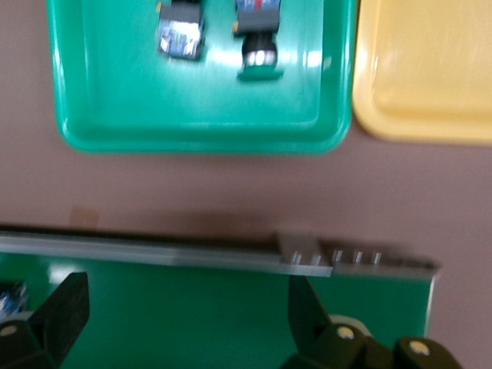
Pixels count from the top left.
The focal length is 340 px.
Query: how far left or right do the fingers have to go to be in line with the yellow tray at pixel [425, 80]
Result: Right: 19.0 centimetres
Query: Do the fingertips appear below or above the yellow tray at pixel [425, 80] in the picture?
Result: Below
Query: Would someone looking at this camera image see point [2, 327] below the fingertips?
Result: Yes
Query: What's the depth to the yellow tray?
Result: 28.6 centimetres
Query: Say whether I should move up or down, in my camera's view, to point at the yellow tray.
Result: Up
